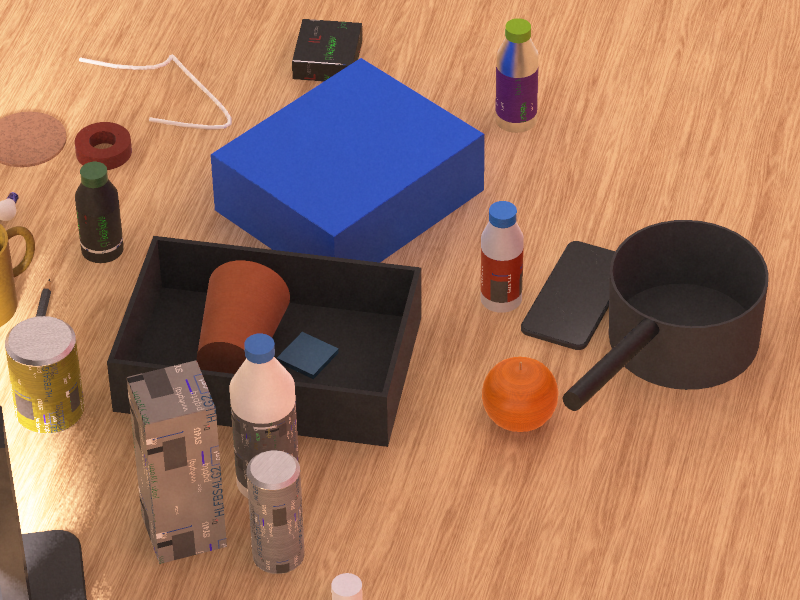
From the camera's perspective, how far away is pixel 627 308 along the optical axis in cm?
300.5

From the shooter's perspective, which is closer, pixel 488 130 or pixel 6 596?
pixel 6 596

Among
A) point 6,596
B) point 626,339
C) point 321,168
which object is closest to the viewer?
point 6,596

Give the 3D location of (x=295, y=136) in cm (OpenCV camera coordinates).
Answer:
(-11.9, -18.6, 322.1)

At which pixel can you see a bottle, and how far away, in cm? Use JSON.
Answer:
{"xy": [98, 215], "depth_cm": 314.8}

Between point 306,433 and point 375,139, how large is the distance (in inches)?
15.62

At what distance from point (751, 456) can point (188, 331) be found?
2.072 feet

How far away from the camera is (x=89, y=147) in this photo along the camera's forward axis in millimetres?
3314

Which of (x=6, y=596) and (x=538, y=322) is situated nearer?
(x=6, y=596)

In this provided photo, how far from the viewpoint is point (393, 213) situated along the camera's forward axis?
316.3 centimetres

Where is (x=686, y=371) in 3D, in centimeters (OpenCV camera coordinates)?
(30.6, 7.6, 302.4)

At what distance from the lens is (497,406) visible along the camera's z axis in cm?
296.1

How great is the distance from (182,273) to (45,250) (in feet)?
0.585

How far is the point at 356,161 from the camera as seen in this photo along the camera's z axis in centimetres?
318.8

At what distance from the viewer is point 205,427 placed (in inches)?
108.71

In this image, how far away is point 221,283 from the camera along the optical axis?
3050mm

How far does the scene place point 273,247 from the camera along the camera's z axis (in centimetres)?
320.6

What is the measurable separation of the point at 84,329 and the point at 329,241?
287 mm
